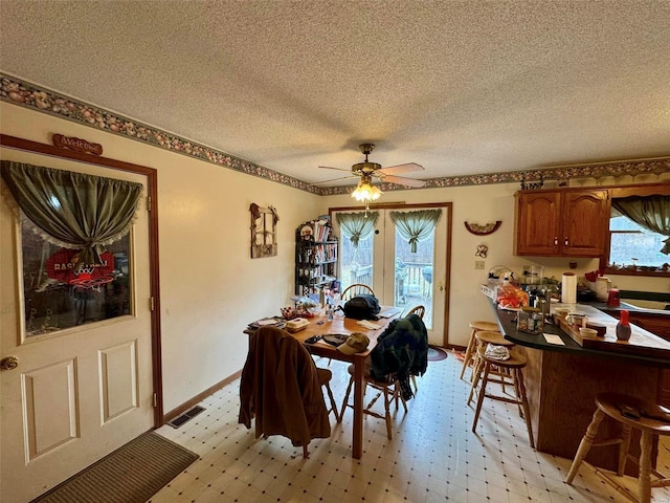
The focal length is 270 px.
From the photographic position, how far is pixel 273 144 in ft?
8.41

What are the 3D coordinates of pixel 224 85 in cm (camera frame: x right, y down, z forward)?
(-64, -97, 158)

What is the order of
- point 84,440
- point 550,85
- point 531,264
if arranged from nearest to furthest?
point 550,85, point 84,440, point 531,264

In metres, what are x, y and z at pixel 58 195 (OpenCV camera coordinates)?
(-1.70, -0.34, 1.67)

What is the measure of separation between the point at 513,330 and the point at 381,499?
1.43 metres

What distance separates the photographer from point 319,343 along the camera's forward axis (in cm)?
211

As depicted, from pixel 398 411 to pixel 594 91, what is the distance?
2773mm

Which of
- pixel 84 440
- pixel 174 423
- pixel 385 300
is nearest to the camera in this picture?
pixel 84 440

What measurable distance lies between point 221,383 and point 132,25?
297 cm

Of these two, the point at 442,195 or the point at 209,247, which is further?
the point at 442,195

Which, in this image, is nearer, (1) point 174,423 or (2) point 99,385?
(2) point 99,385

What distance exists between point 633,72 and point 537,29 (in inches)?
30.2

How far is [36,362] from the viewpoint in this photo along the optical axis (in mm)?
1641

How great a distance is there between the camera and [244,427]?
2338 millimetres

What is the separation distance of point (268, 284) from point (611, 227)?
413cm

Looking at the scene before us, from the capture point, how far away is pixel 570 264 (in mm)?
3297

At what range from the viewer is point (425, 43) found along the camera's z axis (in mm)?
1229

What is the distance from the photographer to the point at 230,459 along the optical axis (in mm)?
1982

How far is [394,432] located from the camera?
2.27 meters

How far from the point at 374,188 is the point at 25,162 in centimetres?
233

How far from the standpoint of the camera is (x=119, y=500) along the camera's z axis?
5.50ft

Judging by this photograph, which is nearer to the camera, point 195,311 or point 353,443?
point 353,443

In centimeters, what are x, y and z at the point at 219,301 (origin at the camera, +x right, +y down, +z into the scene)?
(-121, 52, 286)
